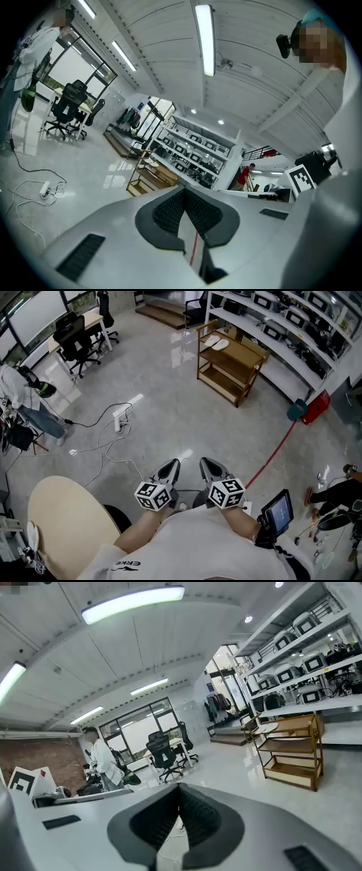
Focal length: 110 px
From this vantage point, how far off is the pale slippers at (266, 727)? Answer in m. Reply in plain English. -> Along the camera's viewing axis, the pale slippers at (266, 727) are 1.05 m out.
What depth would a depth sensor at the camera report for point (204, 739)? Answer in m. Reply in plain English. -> The range from the camera to point (204, 739) is 4.74 m.
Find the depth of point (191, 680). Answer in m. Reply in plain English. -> By my estimate, point (191, 680) is 4.97 m from the camera.
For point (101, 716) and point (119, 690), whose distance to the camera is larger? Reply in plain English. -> In terms of distance to the camera, between point (101, 716) and point (119, 690) the larger belongs to point (101, 716).
